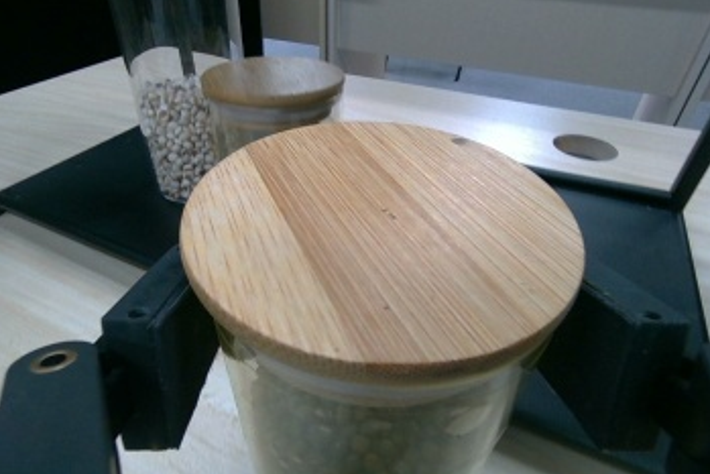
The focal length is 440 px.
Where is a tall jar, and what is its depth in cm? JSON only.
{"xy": [167, 19], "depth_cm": 22.9}
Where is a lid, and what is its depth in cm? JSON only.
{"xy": [383, 247], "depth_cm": 7.0}
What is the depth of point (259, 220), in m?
0.075
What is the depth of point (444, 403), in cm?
6.1
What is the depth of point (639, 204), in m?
0.328
